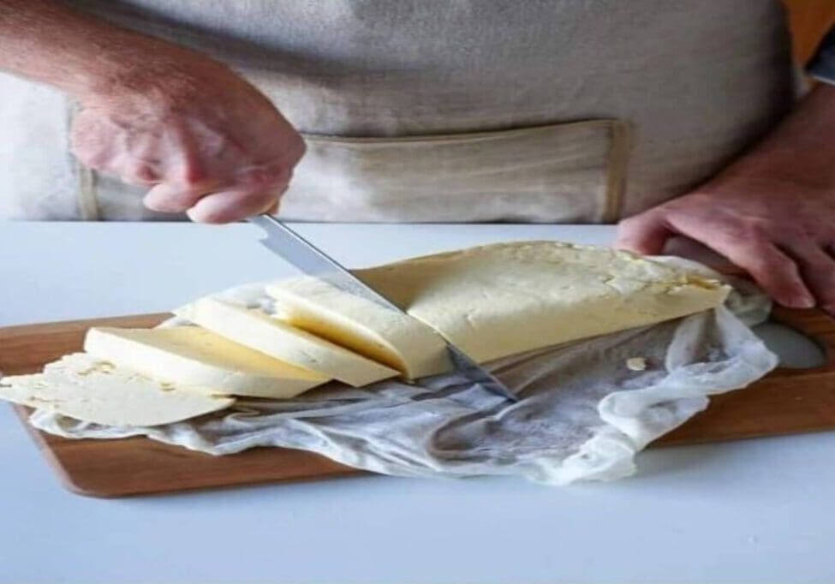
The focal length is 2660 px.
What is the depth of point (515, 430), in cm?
128.6
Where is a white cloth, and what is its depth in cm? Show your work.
Location: (483, 424)
Endpoints: (36, 424), (776, 362)
Apparent span = sqrt((776 - 36)^2 + (424 - 362)^2) = 743 px
Real span: about 36.1 cm
Distance from the camera = focal length * real span / apparent span = 2660 * 36.1 / 743 = 129.2 cm
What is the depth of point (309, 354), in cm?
130.7
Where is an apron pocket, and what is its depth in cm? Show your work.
Location: (465, 175)
Endpoints: (290, 186), (624, 168)
Apparent span = sqrt((624 - 290)^2 + (186 - 168)^2) = 334 px
Real span: about 19.7 cm
Distance from the camera = focal length * real span / apparent span = 2660 * 19.7 / 334 = 156.9 cm
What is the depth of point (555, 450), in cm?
126.8
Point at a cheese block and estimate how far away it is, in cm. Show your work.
Location: (500, 300)
Endpoints: (288, 313), (726, 286)
Apparent span = sqrt((726 - 288)^2 + (313 - 286)^2) = 439 px
Real span: about 22.6 cm
Distance from the camera = focal length * real span / apparent span = 2660 * 22.6 / 439 = 136.9 cm
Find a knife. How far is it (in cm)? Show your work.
Location: (358, 288)
Endpoints: (250, 218), (517, 401)
Apparent span = sqrt((517 - 250)^2 + (401 - 218)^2) = 324 px
Real span: about 16.7 cm
Distance from the camera = focal length * real span / apparent span = 2660 * 16.7 / 324 = 137.1 cm
